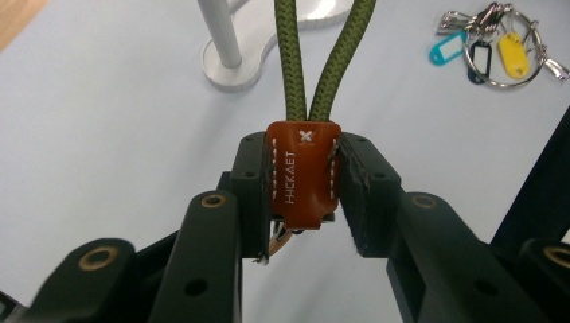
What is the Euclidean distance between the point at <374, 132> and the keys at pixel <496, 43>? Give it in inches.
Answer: 6.5 in.
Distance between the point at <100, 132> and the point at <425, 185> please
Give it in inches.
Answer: 12.7 in.
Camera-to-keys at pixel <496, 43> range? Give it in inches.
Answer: 12.1 in.
